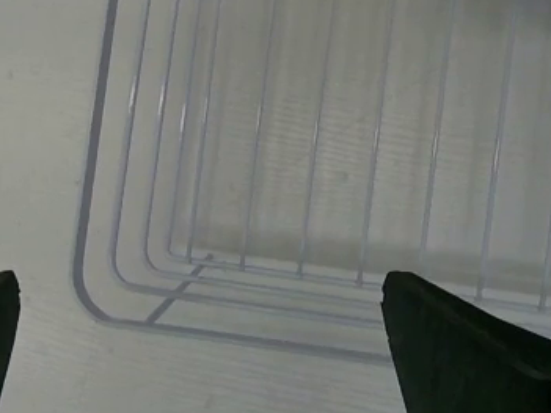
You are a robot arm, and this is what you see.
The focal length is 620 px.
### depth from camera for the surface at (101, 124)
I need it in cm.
approx. 35.2 centimetres

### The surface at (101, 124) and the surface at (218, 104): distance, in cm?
approx. 7.1 centimetres

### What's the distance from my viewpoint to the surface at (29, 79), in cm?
approx. 35.5 centimetres

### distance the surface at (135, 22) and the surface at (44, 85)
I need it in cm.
approx. 6.6 centimetres

